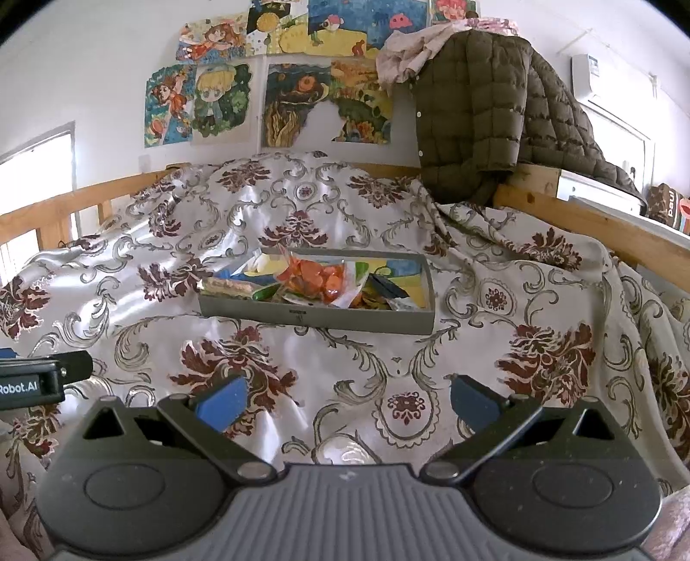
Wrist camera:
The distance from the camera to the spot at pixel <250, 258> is 25 inches.
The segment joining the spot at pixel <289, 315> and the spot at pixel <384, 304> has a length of 6 inches.
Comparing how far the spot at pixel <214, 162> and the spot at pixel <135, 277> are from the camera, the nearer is the spot at pixel <135, 277>.
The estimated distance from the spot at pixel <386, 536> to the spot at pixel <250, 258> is 25 inches.
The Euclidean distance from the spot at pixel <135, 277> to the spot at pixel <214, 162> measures 35 inches.
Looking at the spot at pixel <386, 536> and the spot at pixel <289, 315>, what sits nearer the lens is the spot at pixel <386, 536>.
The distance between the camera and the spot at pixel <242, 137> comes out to 45 inches.
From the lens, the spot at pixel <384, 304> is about 19 inches away.
